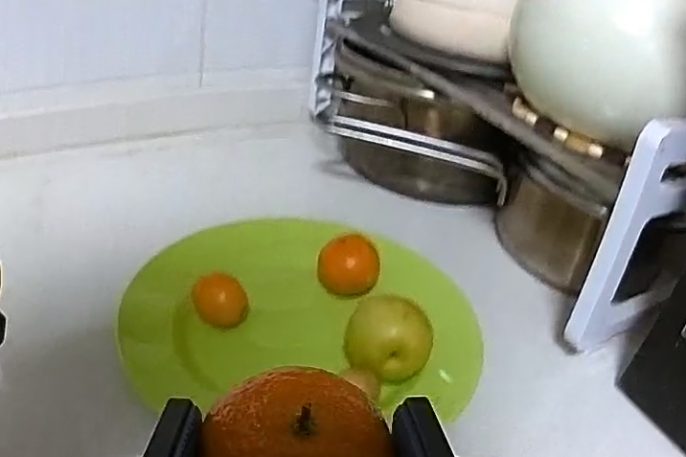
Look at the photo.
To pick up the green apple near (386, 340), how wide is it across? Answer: 48 millimeters
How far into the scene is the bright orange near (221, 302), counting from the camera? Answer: 349 millimeters
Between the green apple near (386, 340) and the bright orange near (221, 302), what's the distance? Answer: 102 millimeters
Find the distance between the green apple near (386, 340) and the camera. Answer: 310 millimeters
